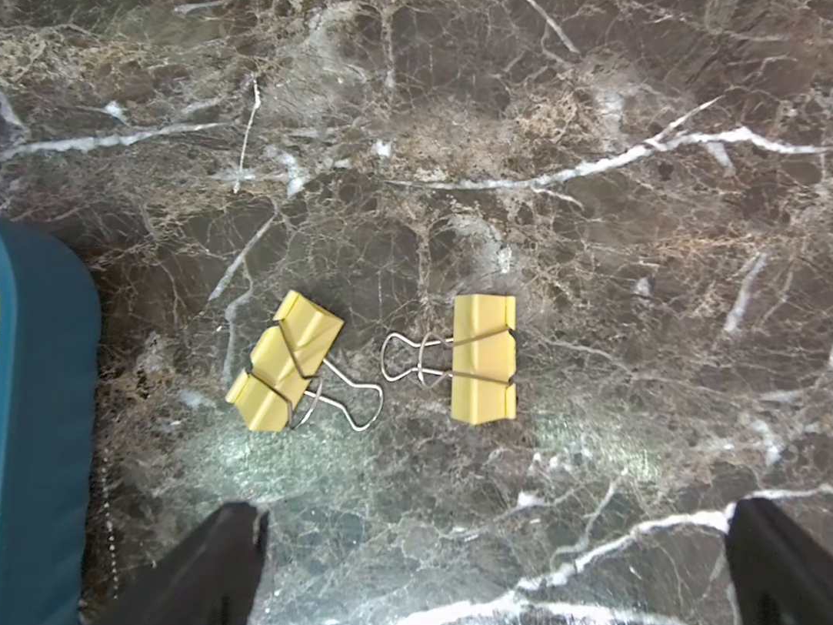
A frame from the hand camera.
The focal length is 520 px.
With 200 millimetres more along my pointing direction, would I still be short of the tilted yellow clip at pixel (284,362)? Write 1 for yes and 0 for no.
0
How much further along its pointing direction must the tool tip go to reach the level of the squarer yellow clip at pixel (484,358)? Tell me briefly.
Something like 113 millimetres.
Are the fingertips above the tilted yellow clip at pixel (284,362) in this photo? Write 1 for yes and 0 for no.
0.
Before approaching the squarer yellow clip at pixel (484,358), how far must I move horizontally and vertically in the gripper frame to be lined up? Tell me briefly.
It's 4 millimetres left and 53 millimetres down.
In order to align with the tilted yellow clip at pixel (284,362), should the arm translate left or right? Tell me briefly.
From what I can see, left.
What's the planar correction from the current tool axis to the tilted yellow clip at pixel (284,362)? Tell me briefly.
Go 85 millimetres left and 49 millimetres down.
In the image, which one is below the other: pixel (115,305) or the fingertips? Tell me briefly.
The fingertips appear below pixel (115,305) in the image.
